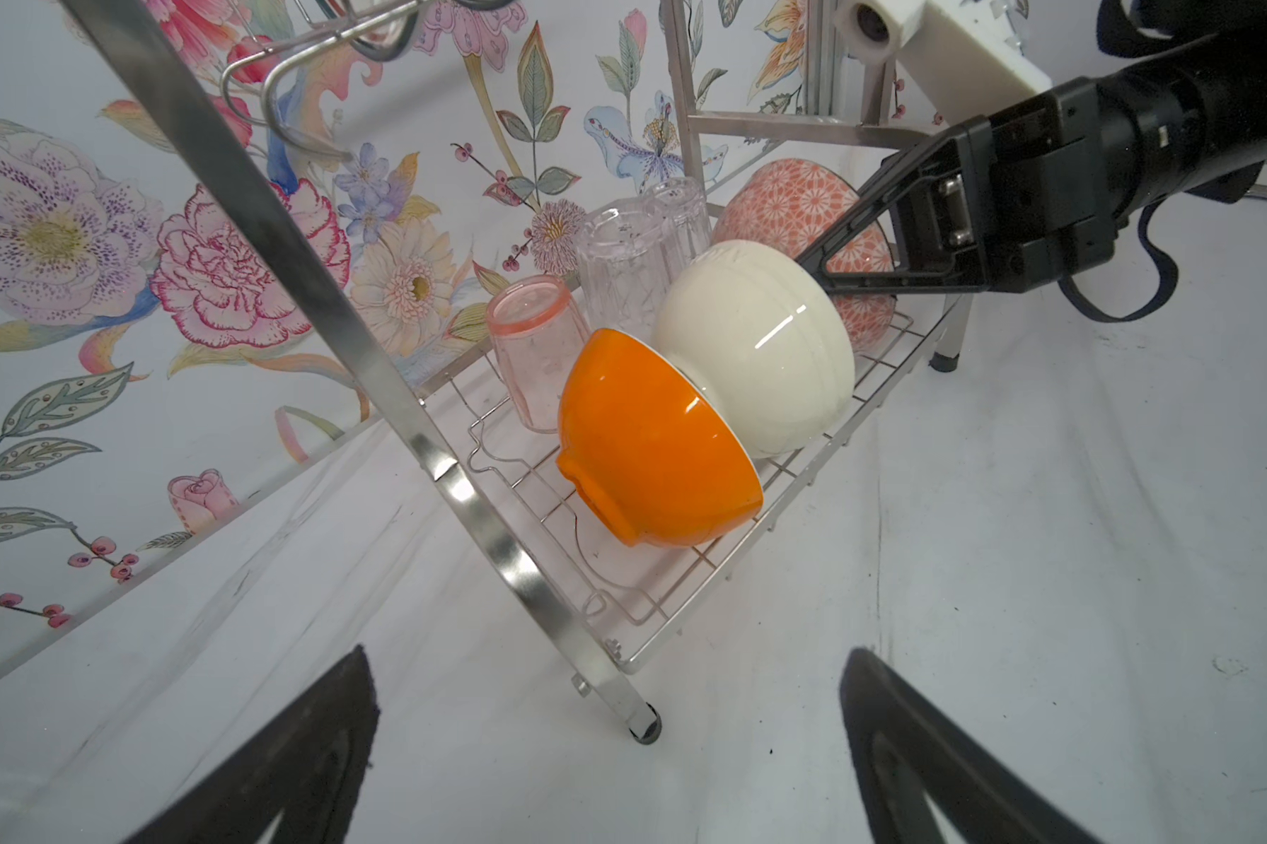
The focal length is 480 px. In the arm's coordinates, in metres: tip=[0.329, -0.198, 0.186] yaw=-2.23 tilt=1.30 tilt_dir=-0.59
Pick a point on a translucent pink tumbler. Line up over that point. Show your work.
Translucent pink tumbler: at (537, 326)
Where the gripper would land: (707, 834)
Gap right in the image ≈ -0.053 m
Gap up in the image ≈ 0.209 m
Image right, in the arm's axes = (cos(yaw), sin(yaw)) = (cos(-2.23), sin(-2.23)) = (-0.612, -0.790)
Image up, in the arm's axes = (-sin(yaw), cos(yaw)) = (0.790, -0.612)
Move = gap right × image right + gap up × image up = -0.053 × (-0.612, -0.790) + 0.209 × (0.790, -0.612) = (0.198, -0.086) m
Target = tip + move = (0.329, -0.198) + (0.198, -0.086) = (0.527, -0.284) m
Distance to move = √(0.198² + (-0.086)²) = 0.216 m
Lined up before moving (within 0.02 m)? 0.216 ≥ 0.02, so no
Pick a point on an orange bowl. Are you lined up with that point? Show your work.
Orange bowl: at (655, 462)
Where the gripper would land: (707, 834)
Gap right in the image ≈ 0.009 m (measured parallel to the ground, though from here the point appears left of the landing spot)
Gap up in the image ≈ 0.095 m
Image right, in the arm's axes = (cos(yaw), sin(yaw)) = (cos(-2.23), sin(-2.23)) = (-0.612, -0.790)
Image up, in the arm's axes = (-sin(yaw), cos(yaw)) = (0.790, -0.612)
Move = gap right × image right + gap up × image up = 0.009 × (-0.612, -0.790) + 0.095 × (0.790, -0.612) = (0.070, -0.065) m
Target = tip + move = (0.329, -0.198) + (0.070, -0.065) = (0.399, -0.263) m
Distance to move = √(0.070² + (-0.065)²) = 0.096 m
Lined up (within 0.02 m)? 0.096 ≥ 0.02, so no
